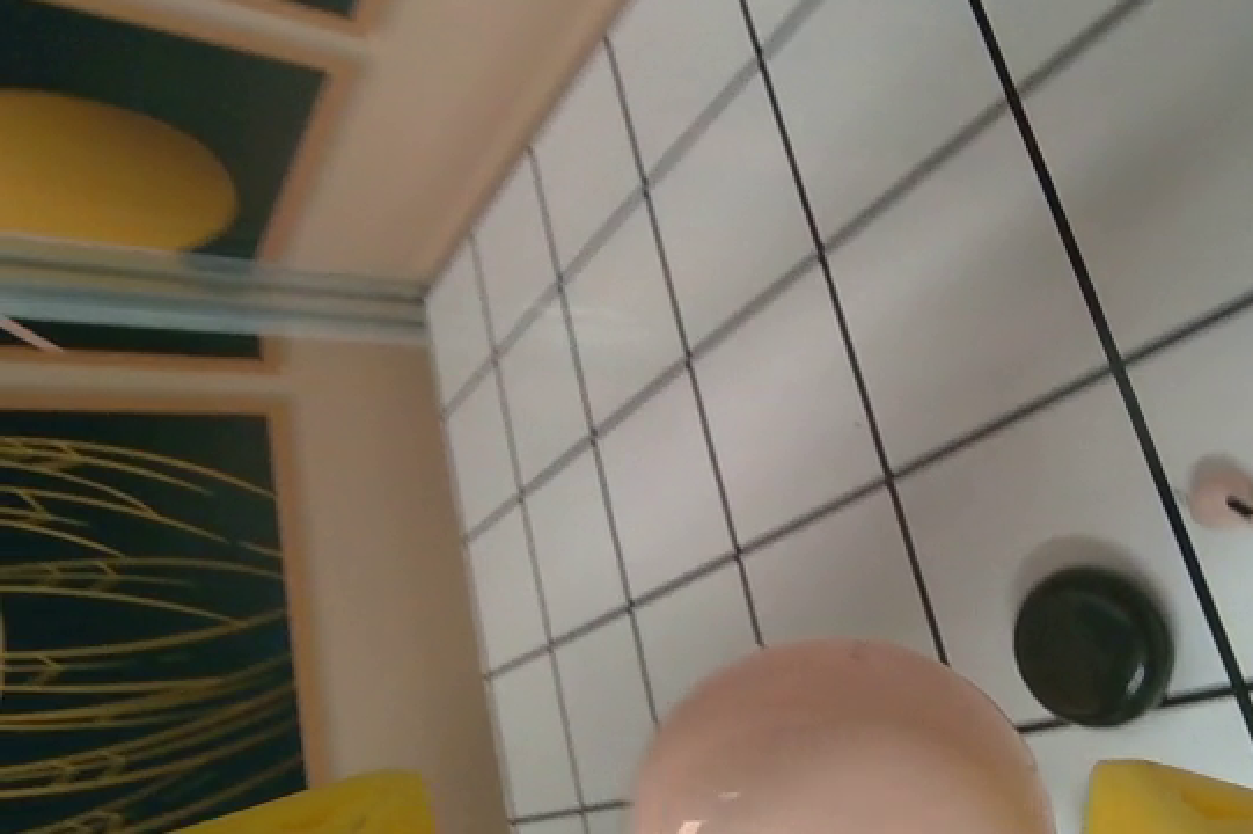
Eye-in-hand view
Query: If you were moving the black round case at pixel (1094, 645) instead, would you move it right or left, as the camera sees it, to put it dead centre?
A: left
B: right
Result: A
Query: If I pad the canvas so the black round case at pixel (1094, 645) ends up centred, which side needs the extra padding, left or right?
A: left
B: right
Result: B
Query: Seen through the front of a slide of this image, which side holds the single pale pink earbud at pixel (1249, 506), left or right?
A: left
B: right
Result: B
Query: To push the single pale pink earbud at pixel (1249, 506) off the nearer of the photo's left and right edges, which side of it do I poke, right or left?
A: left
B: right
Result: A
